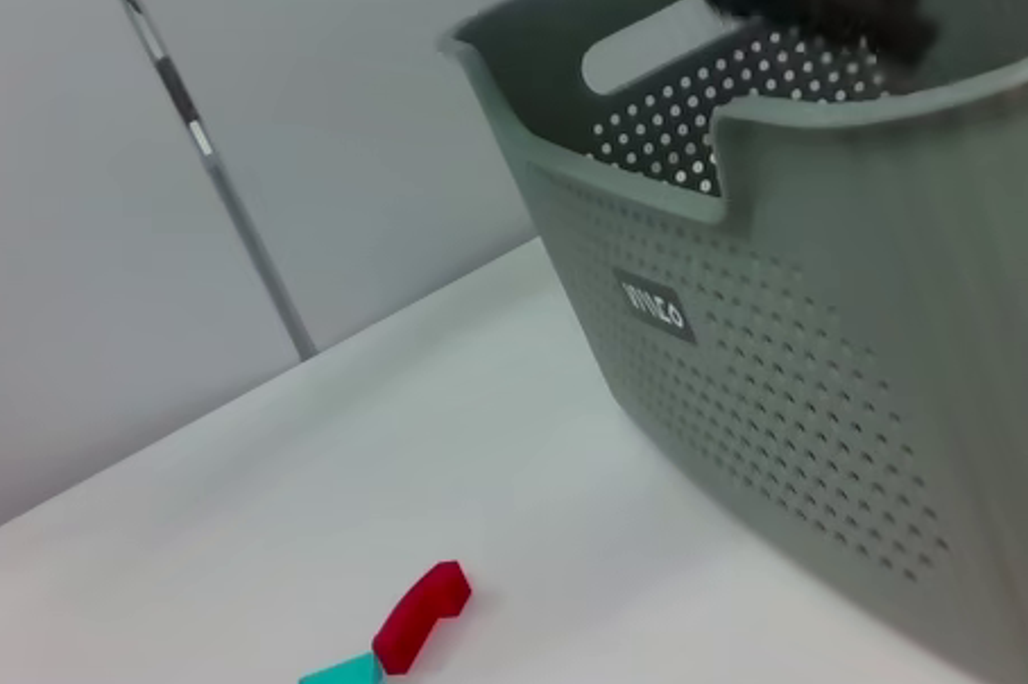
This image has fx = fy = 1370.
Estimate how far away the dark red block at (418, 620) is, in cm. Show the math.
True span ≈ 5.1 cm
Opposite edges: (381, 662), (461, 572)
Apparent span = √((461 - 381)² + (662 - 572)²) = 120 px
Distance from the camera = focal length × true span / apparent span = 1370 × 5.1 / 120 = 58.2 cm
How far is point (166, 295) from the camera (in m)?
0.88
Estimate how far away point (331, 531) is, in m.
0.67
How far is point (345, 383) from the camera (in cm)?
83.2
